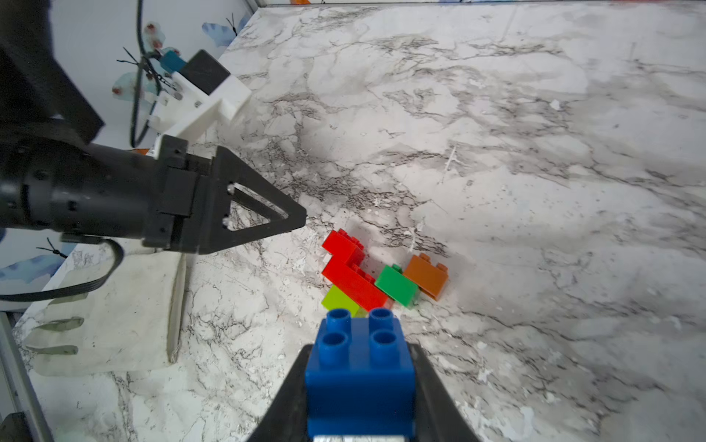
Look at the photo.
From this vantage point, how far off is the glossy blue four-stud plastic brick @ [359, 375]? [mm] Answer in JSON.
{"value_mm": 66}
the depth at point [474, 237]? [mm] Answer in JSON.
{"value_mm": 229}
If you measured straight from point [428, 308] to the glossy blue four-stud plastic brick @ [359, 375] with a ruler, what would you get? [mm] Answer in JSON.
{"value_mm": 170}
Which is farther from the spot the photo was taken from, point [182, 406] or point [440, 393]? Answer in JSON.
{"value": "point [182, 406]"}
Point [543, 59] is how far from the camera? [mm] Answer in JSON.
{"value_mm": 278}
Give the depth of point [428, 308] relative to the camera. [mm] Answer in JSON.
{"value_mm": 219}
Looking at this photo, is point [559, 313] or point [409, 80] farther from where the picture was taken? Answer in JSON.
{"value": "point [409, 80]"}
